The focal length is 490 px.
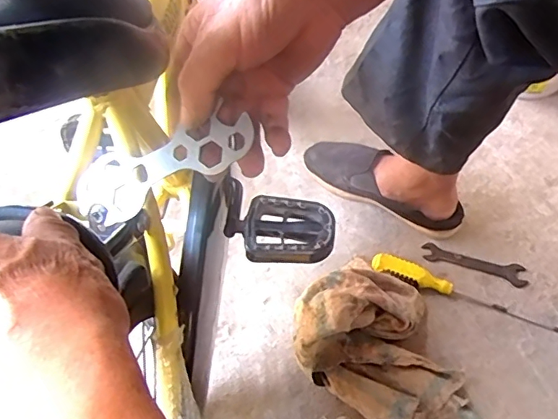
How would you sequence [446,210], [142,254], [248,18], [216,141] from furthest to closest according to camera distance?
[446,210] → [142,254] → [216,141] → [248,18]

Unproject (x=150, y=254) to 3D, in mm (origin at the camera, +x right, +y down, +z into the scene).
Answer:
(-91, 32, 344)

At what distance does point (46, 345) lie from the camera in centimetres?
13.2

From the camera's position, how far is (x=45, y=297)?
0.496ft

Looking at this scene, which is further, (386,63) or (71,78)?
(386,63)

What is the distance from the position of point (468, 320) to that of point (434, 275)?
0.234ft

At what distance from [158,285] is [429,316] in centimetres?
42.7

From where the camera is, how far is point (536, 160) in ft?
2.603

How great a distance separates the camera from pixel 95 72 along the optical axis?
0.567ft

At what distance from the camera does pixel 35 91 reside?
0.155m

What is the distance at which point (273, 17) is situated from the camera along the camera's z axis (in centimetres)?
25.8

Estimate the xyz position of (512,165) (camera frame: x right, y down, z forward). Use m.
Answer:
(0.378, -0.071, 0.788)

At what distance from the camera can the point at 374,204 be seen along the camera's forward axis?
2.449ft

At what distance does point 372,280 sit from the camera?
63.2cm

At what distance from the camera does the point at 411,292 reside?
2.110 ft

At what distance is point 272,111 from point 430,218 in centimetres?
43.7

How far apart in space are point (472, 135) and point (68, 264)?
1.650ft

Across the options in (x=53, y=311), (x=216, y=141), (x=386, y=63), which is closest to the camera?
(x=53, y=311)

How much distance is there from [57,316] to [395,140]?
20.22 inches

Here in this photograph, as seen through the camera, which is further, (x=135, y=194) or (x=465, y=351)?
(x=465, y=351)

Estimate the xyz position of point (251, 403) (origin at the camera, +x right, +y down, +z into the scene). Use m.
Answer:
(-0.033, 0.233, 0.584)

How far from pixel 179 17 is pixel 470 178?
0.522 meters
